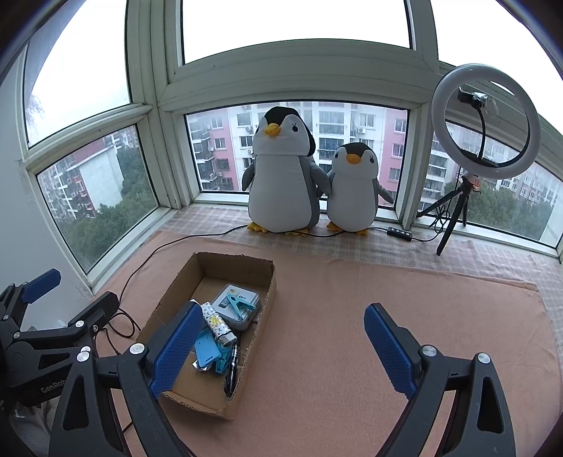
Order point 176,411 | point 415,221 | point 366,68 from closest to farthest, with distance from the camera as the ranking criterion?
1. point 176,411
2. point 366,68
3. point 415,221

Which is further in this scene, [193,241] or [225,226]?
[225,226]

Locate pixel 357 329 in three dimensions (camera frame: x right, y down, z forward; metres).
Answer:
(0.123, 0.141, 0.323)

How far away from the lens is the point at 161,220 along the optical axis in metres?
0.63

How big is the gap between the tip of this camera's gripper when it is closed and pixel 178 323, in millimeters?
65

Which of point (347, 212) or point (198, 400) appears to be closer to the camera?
point (198, 400)

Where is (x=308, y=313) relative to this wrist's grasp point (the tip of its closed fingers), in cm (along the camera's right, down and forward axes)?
(4.3, 8.2, 22.9)

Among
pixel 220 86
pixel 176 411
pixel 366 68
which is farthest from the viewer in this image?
pixel 220 86

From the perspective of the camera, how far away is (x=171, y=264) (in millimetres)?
472

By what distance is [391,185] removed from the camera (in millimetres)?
529

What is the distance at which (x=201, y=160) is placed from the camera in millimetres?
647

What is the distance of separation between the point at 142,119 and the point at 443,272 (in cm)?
90.9

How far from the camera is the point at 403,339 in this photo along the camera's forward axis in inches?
2.77

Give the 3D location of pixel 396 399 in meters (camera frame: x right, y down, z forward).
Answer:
(0.163, 0.222, 0.219)

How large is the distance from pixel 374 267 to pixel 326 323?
17.1 cm

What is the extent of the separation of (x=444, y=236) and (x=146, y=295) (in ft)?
2.31

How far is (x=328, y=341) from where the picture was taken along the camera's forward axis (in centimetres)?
31.3

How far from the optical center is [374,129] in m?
0.45

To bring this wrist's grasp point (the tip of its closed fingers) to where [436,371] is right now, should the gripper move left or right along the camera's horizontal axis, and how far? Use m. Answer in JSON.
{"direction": "right", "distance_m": 0.051}

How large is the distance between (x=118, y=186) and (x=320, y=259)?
600 millimetres

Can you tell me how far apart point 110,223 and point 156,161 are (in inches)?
9.44

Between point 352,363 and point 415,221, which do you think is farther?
point 415,221

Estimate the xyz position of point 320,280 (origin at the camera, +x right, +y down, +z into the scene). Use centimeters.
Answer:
(7.4, 7.0, 41.5)

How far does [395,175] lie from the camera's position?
50.8cm

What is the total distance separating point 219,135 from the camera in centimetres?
57.6

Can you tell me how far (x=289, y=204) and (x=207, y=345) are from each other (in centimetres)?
33.7

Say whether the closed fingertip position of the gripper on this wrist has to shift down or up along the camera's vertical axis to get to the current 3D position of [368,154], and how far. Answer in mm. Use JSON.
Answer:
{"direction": "up", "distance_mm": 224}
